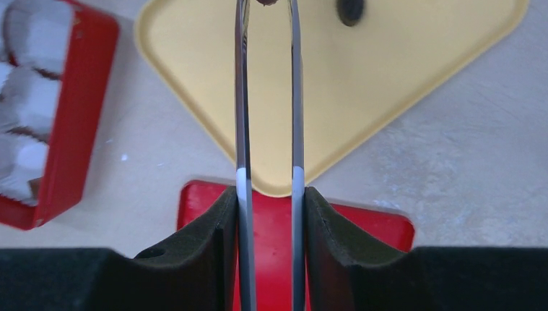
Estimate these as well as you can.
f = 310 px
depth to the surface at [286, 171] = 12.6 in
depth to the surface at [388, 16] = 11.3 in
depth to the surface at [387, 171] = 12.7 in
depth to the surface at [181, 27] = 11.4 in
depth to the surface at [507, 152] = 12.5 in
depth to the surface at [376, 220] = 13.0 in
